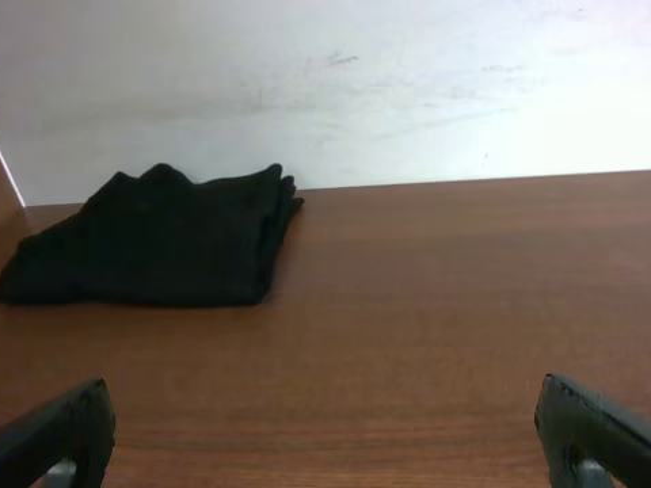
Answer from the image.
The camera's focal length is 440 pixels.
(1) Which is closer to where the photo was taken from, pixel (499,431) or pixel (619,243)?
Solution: Pixel (499,431)
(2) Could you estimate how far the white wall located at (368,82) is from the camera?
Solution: About 55 centimeters
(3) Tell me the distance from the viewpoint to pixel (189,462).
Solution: About 28 centimeters
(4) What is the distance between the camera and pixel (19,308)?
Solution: About 45 centimeters
